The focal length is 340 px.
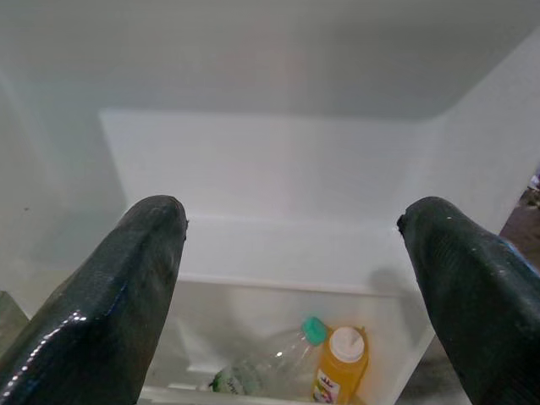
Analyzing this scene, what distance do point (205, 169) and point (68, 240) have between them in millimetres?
136

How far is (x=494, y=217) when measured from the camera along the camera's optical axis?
0.18 m

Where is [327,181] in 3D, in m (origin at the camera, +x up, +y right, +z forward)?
(0.017, 0.045, 0.268)

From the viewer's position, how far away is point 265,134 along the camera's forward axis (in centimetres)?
24.8

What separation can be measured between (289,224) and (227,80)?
0.13m

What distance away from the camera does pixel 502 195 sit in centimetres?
17.6

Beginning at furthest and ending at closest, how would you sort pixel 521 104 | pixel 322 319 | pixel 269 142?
pixel 322 319 → pixel 269 142 → pixel 521 104

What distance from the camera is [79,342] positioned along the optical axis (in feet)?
0.18

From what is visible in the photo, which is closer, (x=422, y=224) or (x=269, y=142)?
(x=422, y=224)

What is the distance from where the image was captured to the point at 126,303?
6.3 cm

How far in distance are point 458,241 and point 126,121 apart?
0.812ft

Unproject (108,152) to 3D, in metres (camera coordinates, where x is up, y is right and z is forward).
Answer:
(0.041, -0.134, 0.279)

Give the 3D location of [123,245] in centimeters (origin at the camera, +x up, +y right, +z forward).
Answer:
(-0.9, -3.0, 6.9)

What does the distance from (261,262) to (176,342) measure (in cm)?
27.9

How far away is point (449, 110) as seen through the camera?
8.30 inches

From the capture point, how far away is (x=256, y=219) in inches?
11.76

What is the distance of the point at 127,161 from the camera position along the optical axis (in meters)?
0.28

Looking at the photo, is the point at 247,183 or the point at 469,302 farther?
the point at 247,183

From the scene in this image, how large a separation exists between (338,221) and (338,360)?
19.7 centimetres

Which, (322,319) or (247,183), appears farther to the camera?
(322,319)

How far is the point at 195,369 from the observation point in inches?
19.72

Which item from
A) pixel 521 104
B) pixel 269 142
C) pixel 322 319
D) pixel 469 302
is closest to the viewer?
pixel 469 302

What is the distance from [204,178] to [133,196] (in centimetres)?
7.3
